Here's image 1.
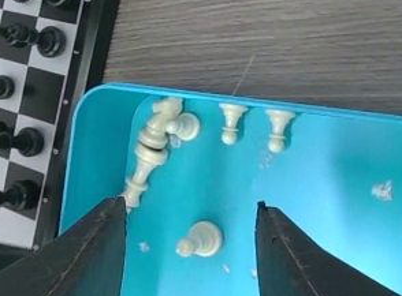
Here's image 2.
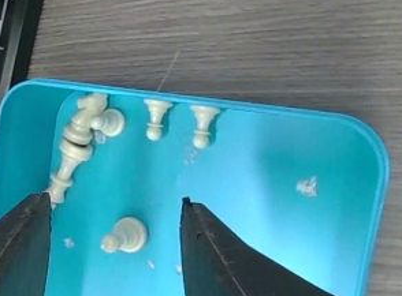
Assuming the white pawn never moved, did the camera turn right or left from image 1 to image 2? Right.
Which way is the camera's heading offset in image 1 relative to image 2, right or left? Left.
